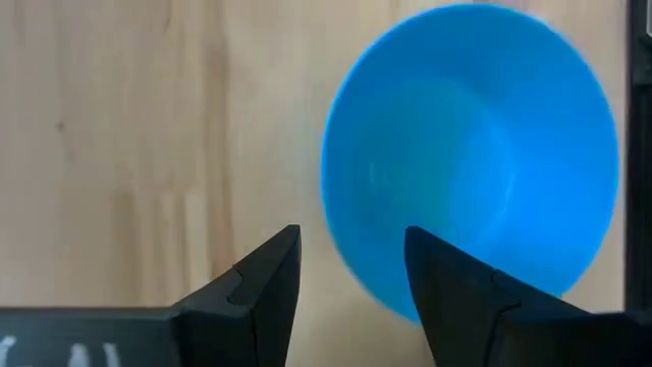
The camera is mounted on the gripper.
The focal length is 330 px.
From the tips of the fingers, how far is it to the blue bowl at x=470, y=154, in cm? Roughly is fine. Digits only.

9

